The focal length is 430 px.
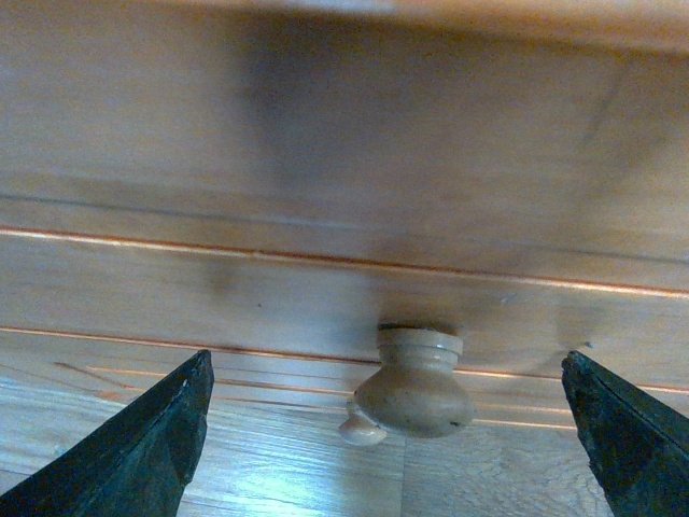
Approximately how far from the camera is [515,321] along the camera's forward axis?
84 millimetres

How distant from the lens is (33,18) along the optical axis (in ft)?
0.12

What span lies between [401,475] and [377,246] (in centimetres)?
36.5

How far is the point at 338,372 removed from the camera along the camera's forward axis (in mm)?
138

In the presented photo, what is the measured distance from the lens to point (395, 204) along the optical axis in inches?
2.16

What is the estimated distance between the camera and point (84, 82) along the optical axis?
0.04m

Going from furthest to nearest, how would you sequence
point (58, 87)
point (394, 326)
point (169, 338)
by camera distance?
1. point (169, 338)
2. point (394, 326)
3. point (58, 87)

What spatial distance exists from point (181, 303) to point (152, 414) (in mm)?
22

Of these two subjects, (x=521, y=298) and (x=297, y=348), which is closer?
(x=521, y=298)

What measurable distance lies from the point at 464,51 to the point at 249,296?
2.28 inches

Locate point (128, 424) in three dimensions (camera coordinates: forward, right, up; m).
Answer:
(0.072, -0.037, -0.027)

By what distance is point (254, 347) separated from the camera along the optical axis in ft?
0.37

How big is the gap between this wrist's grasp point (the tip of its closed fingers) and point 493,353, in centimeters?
2.9

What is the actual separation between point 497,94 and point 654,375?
0.11 metres

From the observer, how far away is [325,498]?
1.188 feet

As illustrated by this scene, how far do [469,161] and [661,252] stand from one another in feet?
0.11

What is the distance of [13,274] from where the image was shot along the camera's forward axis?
78mm

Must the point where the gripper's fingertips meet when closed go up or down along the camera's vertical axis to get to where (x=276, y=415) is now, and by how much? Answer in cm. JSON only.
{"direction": "down", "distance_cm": 11.5}

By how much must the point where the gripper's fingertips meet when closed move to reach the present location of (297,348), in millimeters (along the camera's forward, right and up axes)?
(10, -20, 1)

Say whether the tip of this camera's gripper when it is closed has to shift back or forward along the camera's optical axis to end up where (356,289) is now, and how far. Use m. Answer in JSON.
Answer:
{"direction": "back", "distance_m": 0.028}

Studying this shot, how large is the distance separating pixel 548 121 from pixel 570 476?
0.43 meters

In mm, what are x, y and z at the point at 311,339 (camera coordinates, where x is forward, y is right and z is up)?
(102, -8, -18)

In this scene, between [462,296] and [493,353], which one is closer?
[462,296]

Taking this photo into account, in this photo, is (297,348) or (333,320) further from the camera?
(297,348)

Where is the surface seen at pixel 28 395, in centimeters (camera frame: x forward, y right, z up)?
(38.5, -28.7, -12.0)

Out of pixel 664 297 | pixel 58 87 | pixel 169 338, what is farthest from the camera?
pixel 169 338

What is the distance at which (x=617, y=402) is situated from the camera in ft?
0.26
